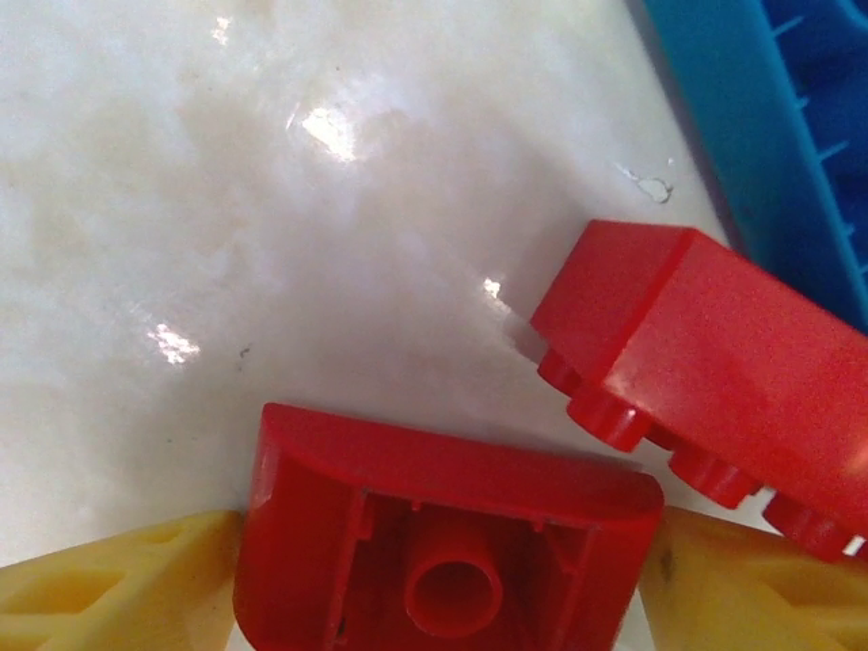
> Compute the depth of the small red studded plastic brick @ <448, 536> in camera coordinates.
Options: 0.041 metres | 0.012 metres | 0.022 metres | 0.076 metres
0.076 metres
